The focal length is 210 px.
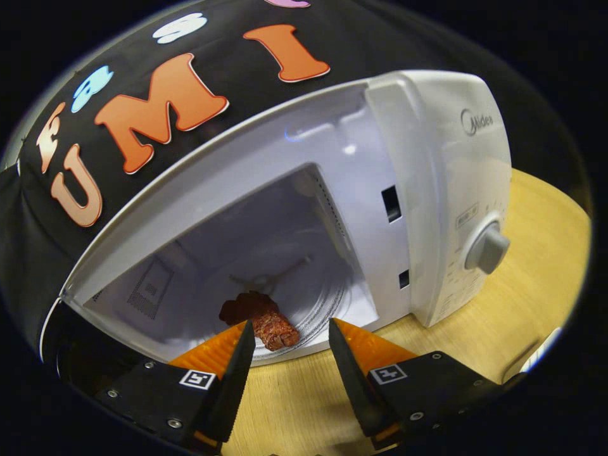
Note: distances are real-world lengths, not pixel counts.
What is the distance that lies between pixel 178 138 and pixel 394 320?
642 mm

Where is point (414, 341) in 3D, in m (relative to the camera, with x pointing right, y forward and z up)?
(0.139, 0.179, -0.152)

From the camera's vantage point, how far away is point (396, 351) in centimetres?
7.8

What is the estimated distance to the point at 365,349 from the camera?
86 mm

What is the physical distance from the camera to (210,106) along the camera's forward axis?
1.241 ft

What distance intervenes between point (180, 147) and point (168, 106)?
0.148 m

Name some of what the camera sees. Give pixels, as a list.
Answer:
- round glass plate (329,304)
- open microwave (436,190)
- light wooden table (512,316)
- food (262,320)

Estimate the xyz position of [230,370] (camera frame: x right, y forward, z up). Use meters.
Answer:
(-0.031, 0.065, -0.074)

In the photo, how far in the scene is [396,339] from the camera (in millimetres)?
195

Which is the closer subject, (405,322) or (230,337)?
(230,337)

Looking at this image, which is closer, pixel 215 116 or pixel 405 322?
pixel 405 322

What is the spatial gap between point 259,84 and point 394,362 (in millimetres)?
595

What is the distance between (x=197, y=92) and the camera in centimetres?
34.2

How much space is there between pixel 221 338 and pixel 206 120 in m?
0.532

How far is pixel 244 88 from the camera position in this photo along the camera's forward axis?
0.376 m

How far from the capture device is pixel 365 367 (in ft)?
0.224

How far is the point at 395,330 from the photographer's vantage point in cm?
20.8

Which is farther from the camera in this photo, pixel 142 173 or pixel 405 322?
pixel 142 173
